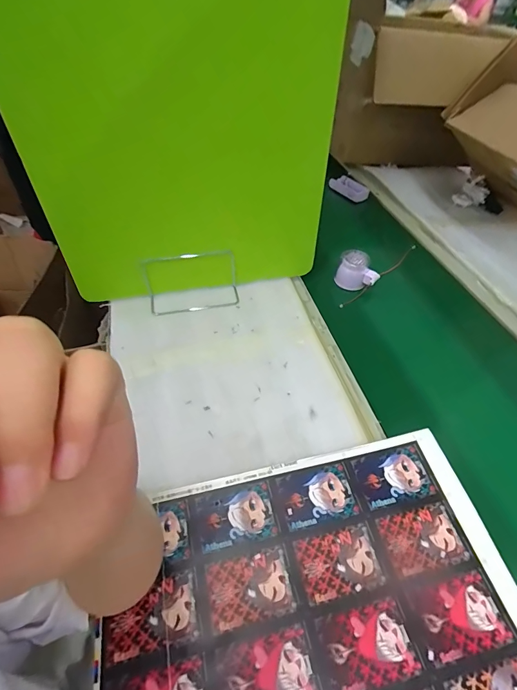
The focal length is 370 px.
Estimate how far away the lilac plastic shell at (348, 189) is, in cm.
101.4
